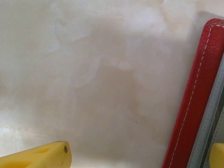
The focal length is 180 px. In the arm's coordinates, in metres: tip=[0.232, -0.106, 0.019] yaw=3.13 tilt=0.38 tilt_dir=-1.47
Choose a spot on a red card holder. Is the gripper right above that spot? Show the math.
Red card holder: at (192, 111)
Where the gripper would land: (141, 142)
Error right in the picture: about 0.027 m
Error up in the picture: about 0.020 m
Picture right, in the arm's axes = (cos(yaw), sin(yaw)) = (cos(3.13), sin(3.13)) = (-1.000, 0.012)
Picture up, in the arm's axes = (-sin(yaw), cos(yaw)) = (-0.012, -1.000)
Move = error right * picture right + error up * picture up = 0.027 * (-1.000, 0.012) + 0.020 * (-0.012, -1.000) = (-0.027, -0.020) m
Target = tip + move = (0.232, -0.106) + (-0.027, -0.020) = (0.205, -0.126) m
Distance to move = sqrt((-0.027)^2 + (-0.020)^2) = 0.034 m
Lined up (within 0.02 m)? 0.034 >= 0.02, so no
